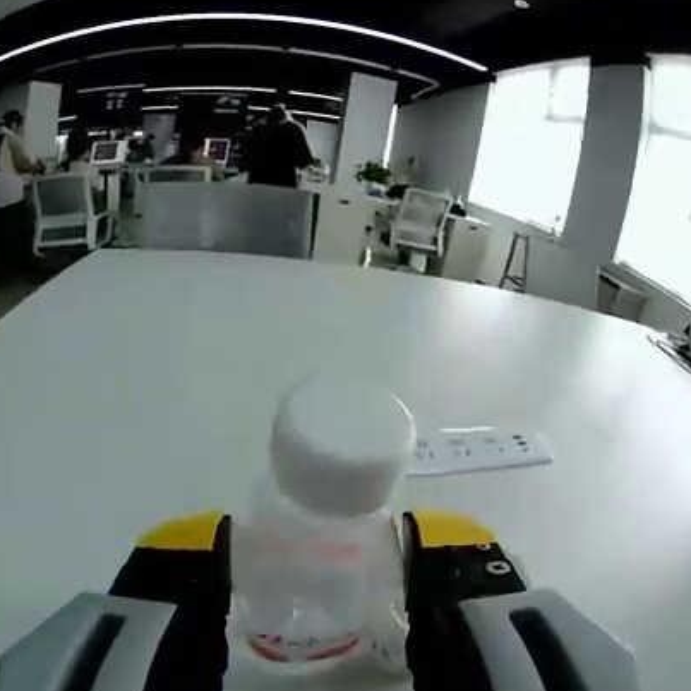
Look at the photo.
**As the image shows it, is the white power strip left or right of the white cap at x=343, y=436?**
Right

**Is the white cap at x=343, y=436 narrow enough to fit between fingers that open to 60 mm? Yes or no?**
Yes

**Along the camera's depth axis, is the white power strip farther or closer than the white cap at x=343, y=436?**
Farther

